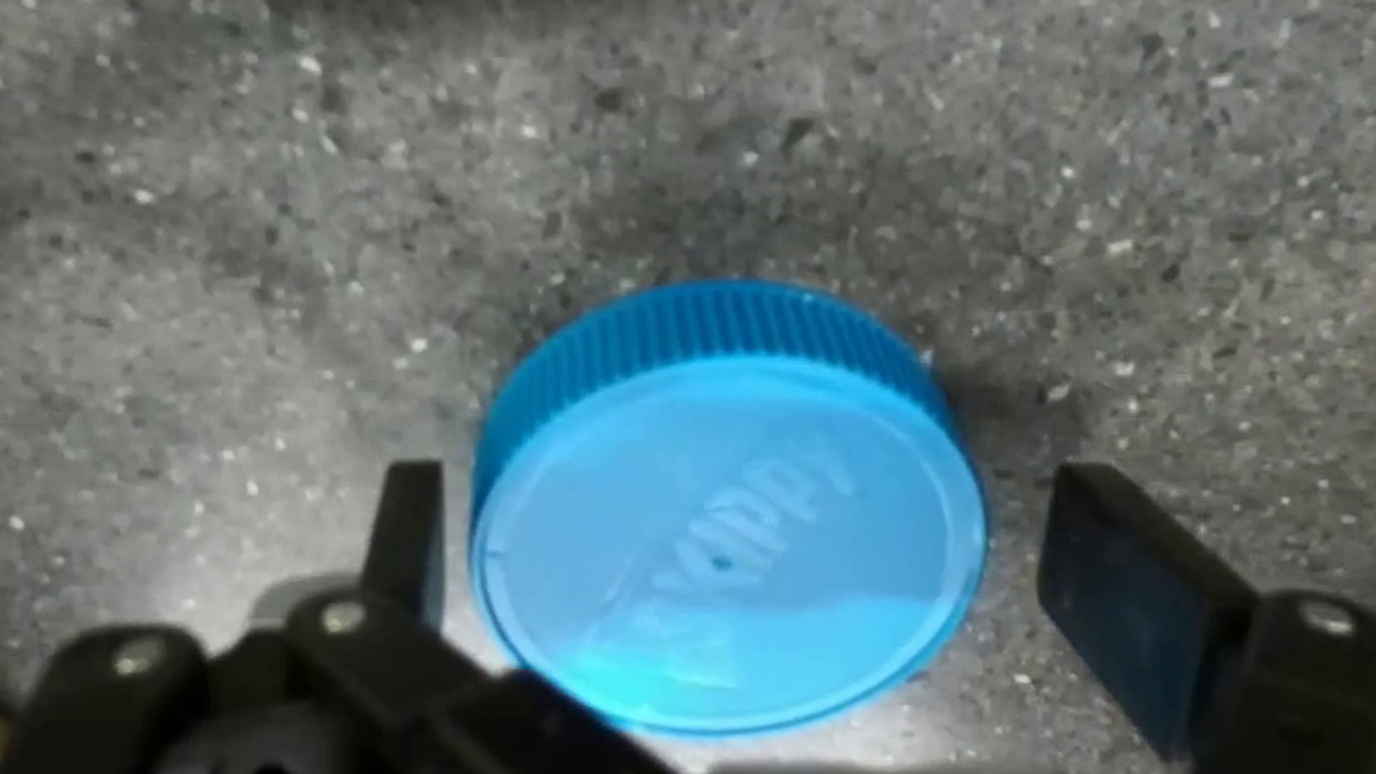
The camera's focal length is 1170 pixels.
1. I'm curious how wide the blue lid seen at (728, 513) is. A rough figure will do.
6 centimeters.
2. From the camera, how far is the blue lid seen at (728, 513)? A rough figure will do.
15 centimeters.
